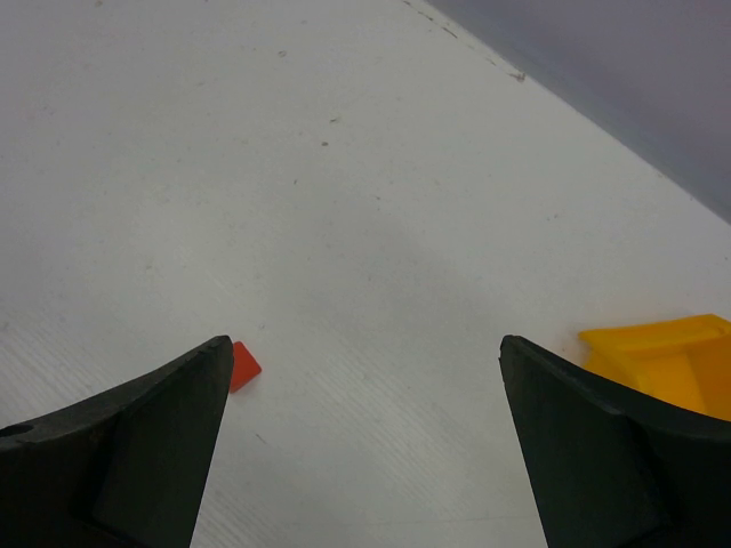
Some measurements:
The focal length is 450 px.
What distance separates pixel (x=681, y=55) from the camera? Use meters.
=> 0.407
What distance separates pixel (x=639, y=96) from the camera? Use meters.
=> 0.448
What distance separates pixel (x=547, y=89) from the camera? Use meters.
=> 0.441
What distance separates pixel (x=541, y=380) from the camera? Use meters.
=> 0.113
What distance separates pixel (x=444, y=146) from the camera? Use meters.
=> 0.407
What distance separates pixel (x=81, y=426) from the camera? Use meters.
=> 0.075
